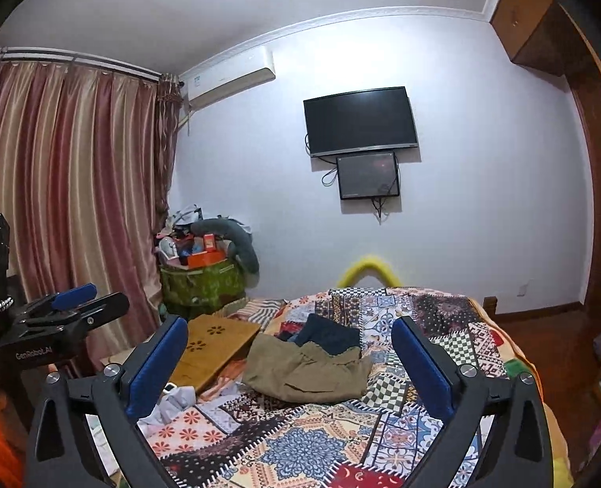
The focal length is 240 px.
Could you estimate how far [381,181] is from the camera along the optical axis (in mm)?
1443

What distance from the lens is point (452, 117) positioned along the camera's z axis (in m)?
1.244

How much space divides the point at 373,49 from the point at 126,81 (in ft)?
6.703

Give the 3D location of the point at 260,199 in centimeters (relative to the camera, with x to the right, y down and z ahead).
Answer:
(-30.2, -34.5, 182.7)

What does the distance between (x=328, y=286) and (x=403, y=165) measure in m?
1.006

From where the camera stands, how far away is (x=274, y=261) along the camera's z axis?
187.5cm

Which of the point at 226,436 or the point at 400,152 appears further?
the point at 400,152

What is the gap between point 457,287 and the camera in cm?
144.0

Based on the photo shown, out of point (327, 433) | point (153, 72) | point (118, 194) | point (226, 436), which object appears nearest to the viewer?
point (327, 433)

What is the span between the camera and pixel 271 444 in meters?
0.281

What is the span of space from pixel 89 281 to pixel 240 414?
140.8 cm

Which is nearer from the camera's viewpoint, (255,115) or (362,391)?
(362,391)

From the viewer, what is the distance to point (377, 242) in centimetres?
159.1

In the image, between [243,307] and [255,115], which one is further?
[255,115]

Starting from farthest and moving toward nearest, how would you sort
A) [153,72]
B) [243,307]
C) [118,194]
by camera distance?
[153,72]
[118,194]
[243,307]

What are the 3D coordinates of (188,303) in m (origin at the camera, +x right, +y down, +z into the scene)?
(-0.829, 0.443, 1.634)

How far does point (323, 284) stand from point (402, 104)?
1386 mm

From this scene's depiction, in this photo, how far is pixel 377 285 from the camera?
1621 mm

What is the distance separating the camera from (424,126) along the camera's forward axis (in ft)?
4.361

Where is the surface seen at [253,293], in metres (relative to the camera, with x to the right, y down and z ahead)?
(-0.393, 0.413, 1.992)

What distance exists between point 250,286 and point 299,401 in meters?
1.608

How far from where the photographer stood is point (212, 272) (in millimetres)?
1590

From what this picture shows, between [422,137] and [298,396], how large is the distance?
5.222 feet
